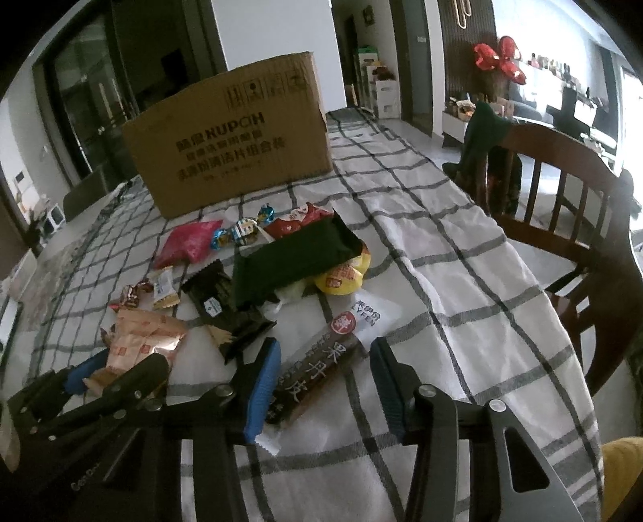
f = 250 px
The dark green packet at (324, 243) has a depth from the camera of 16 centimetres.
